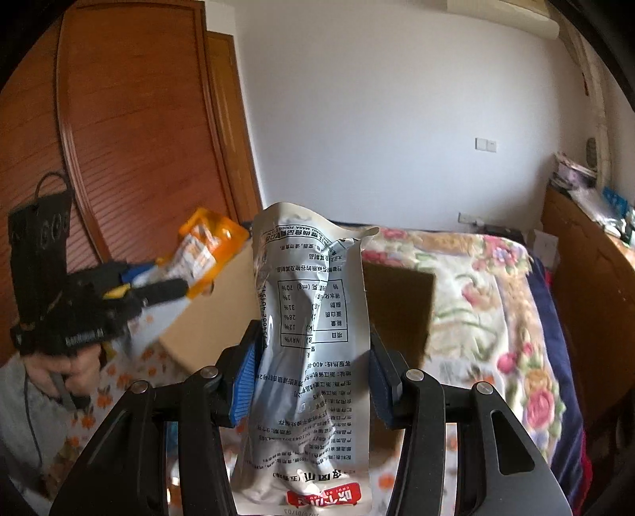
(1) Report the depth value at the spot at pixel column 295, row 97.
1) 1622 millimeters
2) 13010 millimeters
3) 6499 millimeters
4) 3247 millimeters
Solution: 1
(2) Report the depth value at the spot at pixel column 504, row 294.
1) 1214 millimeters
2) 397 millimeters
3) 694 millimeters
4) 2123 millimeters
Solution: 3
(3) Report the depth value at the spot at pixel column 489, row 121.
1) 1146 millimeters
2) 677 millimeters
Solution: 1
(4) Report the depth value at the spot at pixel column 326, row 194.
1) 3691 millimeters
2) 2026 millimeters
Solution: 2
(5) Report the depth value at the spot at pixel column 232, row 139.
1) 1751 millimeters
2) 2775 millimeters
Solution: 1
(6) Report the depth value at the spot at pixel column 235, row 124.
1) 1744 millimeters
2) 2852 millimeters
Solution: 1
